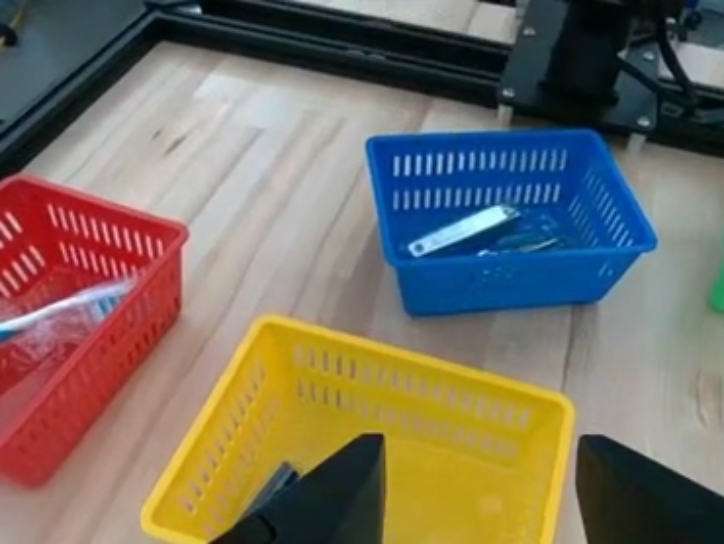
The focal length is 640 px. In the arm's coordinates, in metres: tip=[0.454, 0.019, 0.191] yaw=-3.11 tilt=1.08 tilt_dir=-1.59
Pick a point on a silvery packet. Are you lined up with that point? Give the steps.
Silvery packet: pixel (462, 229)
Where the gripper would land, going straight down: below the picture
Offset right in the picture ≈ 0.026 m
Offset up in the picture ≈ 0.282 m
Picture right, in the arm's axes = (cos(yaw), sin(yaw)) = (cos(-3.11), sin(-3.11)) = (-1.000, -0.032)
Picture up, in the arm's axes = (-sin(yaw), cos(yaw)) = (0.032, -1.000)
Move = offset right × picture right + offset up × picture up = 0.026 × (-1.000, -0.032) + 0.282 × (0.032, -1.000) = (-0.017, -0.283) m
New position = tip + move = (0.454, 0.019) + (-0.017, -0.283) = (0.437, -0.264) m
Length of the move = √((-0.017)² + (-0.283)²) = 0.284 m
Lined up (within 0.02 m)? 0.284 ≥ 0.02, so no
